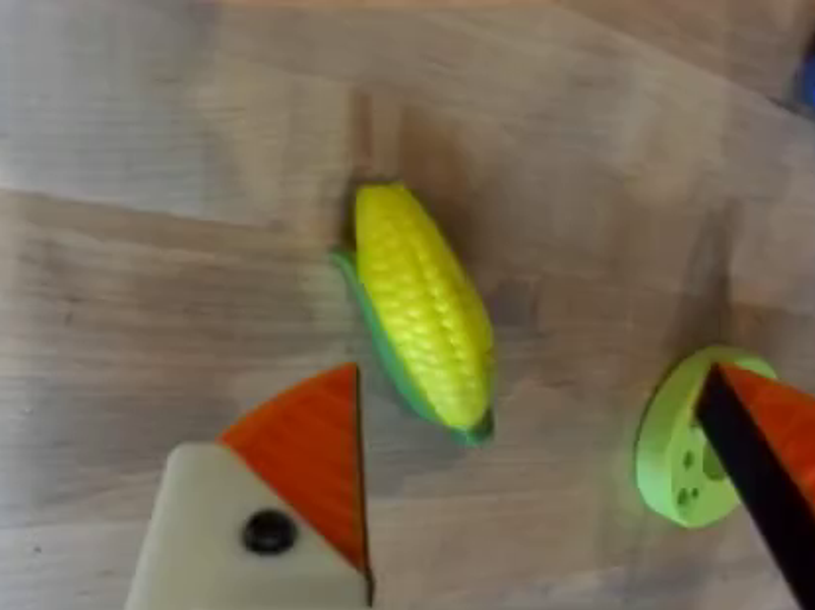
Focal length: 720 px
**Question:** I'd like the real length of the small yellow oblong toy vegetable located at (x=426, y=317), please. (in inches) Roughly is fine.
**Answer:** about 4 inches

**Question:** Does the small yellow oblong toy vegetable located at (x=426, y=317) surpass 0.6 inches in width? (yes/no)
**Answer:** yes

